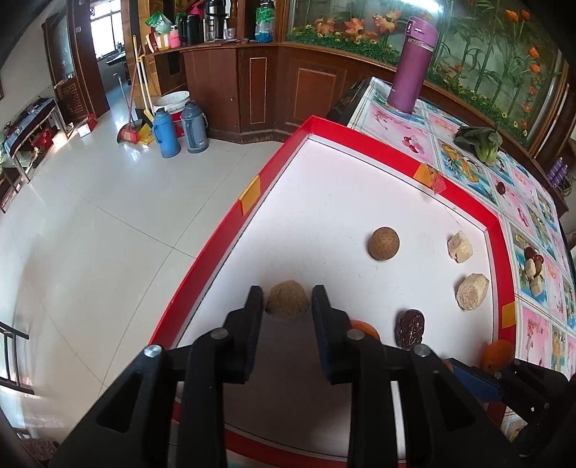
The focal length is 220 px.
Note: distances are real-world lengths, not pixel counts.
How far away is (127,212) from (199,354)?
1.369m

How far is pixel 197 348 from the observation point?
0.068 metres

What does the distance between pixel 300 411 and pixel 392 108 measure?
1.660ft

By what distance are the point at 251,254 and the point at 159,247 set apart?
102.1cm

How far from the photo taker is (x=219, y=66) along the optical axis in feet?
3.199

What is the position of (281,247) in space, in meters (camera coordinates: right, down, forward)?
(-0.003, 0.007, 0.148)

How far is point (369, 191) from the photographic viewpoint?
19.0 cm

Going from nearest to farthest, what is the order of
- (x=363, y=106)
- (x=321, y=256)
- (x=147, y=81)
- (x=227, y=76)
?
(x=321, y=256), (x=363, y=106), (x=227, y=76), (x=147, y=81)

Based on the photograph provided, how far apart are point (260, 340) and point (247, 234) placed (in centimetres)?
7.1

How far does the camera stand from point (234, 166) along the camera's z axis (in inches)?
51.38

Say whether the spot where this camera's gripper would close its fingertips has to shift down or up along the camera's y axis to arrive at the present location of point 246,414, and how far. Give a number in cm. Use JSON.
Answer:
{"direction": "down", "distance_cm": 6.2}

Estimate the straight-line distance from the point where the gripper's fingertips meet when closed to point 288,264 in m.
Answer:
0.020

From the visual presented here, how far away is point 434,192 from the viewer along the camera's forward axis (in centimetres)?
18.4

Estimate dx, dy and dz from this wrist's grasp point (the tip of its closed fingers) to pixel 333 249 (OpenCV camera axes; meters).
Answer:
(0.034, -0.026, 0.021)

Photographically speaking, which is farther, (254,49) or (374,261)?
(254,49)

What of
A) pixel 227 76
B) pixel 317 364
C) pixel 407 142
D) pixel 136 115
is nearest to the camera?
pixel 317 364

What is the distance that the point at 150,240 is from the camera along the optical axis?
0.982 m

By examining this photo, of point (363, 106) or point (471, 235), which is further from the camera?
point (363, 106)

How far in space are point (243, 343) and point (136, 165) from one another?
5.665 ft

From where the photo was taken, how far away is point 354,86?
43.6 centimetres

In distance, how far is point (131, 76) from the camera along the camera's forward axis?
1137 millimetres

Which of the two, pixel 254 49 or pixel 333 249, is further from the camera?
pixel 254 49

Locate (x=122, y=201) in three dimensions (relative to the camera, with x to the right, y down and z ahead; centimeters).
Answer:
(-102.6, -22.4, 110.9)

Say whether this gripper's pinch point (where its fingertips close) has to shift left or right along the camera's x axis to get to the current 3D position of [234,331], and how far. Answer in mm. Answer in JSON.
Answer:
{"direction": "left", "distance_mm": 20}

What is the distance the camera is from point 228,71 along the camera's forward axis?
993 mm

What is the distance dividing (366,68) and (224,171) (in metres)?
1.034

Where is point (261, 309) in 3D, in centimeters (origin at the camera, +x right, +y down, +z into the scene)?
(-1.2, 3.6, 10.6)
